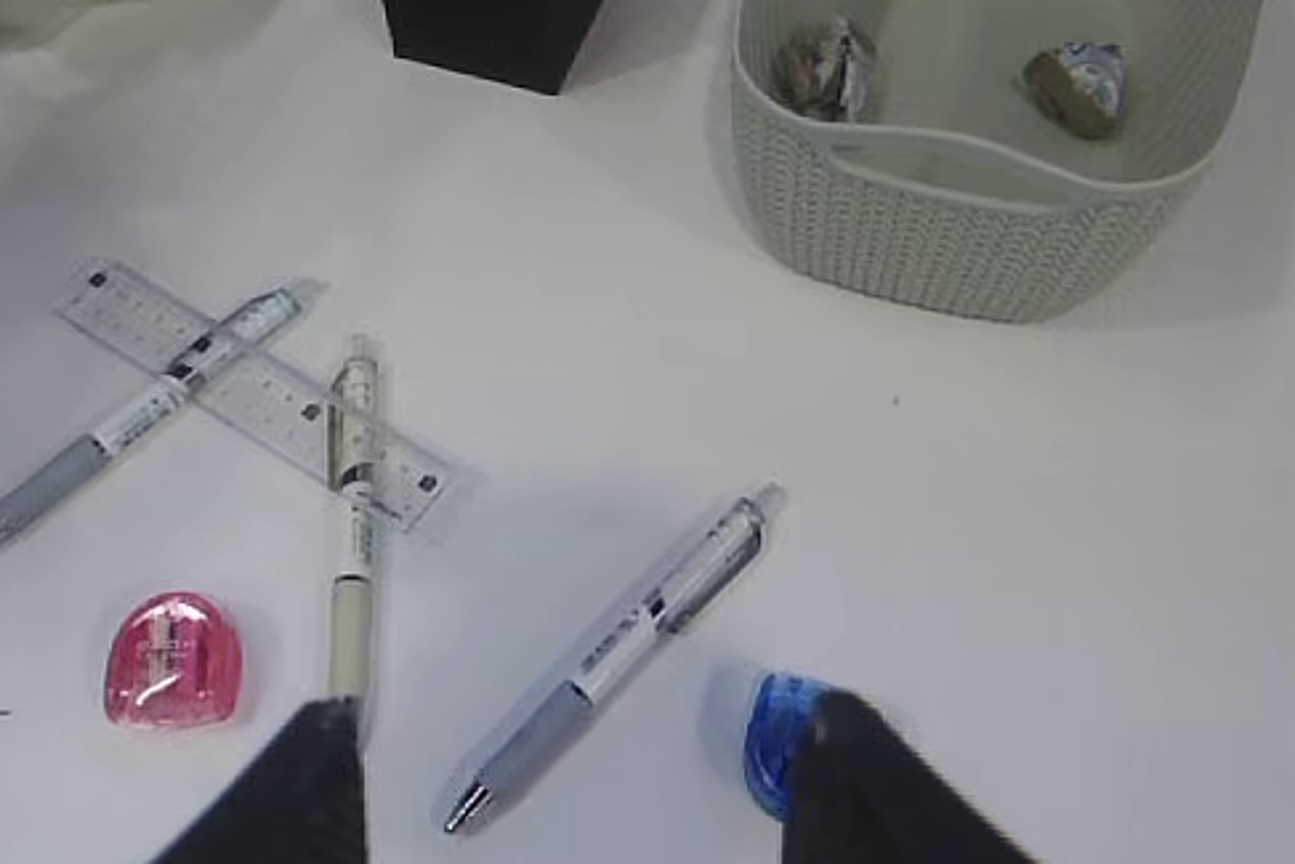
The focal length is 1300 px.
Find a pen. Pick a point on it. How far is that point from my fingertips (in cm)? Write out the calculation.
Where the fingertips would meet: at (566, 733), depth ≈ 12.1 cm
Pen: at (700, 575), depth ≈ 41.0 cm
Ahead = object depth - fingertip depth = 41.0 - 12.1 = 28.9 cm
Right of the fingertips ≈ 4.0 cm
Down from the fingertips ≈ 1.1 cm
Total distance = √(ahead² + right² + down²) = √(28.9² + 4.0² + 1.1²) = 29.2 cm
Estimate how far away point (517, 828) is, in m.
0.384
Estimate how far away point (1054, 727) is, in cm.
39.1
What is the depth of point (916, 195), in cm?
39.4
